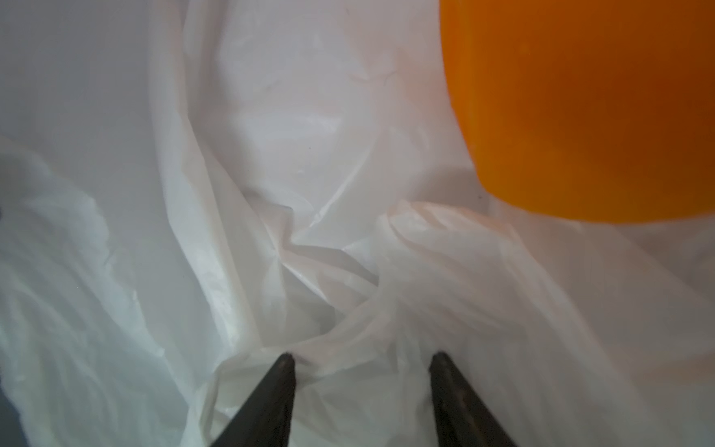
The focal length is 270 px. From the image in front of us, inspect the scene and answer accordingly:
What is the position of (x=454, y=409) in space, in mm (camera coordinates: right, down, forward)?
(26, 46, 73)

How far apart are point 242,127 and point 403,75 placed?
68 millimetres

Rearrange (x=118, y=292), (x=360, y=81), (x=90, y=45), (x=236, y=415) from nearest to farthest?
(x=236, y=415)
(x=360, y=81)
(x=90, y=45)
(x=118, y=292)

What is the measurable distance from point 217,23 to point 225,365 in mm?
128

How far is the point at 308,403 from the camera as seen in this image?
0.306 ft

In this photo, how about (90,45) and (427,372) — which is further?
(90,45)

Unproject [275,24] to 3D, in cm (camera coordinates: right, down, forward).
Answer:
(-3.2, -7.2, 10.4)

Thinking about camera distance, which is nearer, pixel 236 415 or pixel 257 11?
pixel 236 415

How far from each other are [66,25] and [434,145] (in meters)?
0.21

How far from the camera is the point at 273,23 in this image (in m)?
0.10

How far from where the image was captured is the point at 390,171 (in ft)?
0.32

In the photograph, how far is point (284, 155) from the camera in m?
0.11

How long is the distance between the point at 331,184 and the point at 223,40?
0.07m

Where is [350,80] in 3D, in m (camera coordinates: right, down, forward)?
(-0.003, -0.049, 0.098)

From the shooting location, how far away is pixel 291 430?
0.304ft

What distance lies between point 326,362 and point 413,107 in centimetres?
8.6

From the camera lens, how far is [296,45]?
0.333 ft

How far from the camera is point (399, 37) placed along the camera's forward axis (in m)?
0.09

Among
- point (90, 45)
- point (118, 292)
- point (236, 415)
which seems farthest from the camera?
point (118, 292)

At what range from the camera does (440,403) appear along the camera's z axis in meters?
0.09

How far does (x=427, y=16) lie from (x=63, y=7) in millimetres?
198

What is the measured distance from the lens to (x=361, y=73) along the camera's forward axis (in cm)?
9.6

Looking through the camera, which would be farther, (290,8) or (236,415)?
(290,8)
